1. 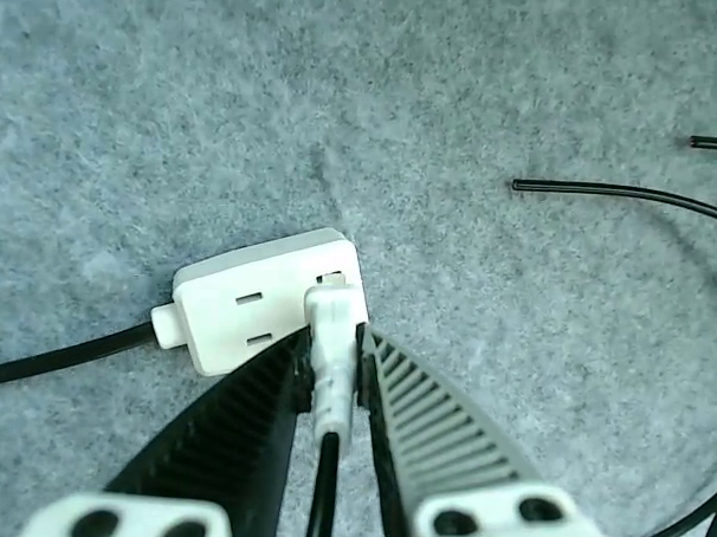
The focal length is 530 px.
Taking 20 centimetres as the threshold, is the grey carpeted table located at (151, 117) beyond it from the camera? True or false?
False.
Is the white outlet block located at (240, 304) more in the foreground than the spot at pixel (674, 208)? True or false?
True.
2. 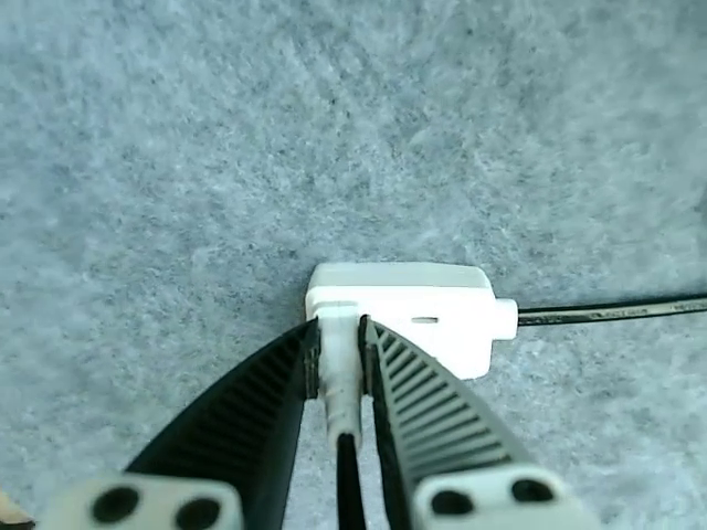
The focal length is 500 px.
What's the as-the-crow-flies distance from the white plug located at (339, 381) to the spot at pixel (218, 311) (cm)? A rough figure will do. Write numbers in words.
Five centimetres.
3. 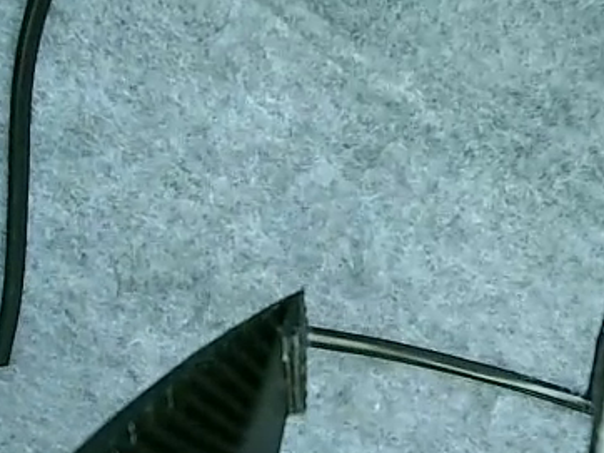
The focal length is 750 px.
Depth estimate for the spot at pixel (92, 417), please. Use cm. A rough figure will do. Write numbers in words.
Twenty-three centimetres.
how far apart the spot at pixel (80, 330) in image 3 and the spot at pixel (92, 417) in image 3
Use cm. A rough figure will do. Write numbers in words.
Three centimetres.
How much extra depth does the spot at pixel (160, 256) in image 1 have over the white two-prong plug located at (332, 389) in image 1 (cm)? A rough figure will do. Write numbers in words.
Three centimetres.
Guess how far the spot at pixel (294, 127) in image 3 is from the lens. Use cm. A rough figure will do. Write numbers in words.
Twenty centimetres.
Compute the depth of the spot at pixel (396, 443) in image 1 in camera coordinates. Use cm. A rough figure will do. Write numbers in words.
Nine centimetres.
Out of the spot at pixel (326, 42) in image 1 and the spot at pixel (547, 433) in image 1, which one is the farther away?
The spot at pixel (547, 433) in image 1.
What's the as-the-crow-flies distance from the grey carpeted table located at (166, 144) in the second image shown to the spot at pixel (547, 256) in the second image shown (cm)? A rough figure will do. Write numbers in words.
Ten centimetres.
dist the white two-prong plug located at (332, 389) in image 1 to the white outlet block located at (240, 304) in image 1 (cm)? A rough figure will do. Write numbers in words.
Four centimetres.
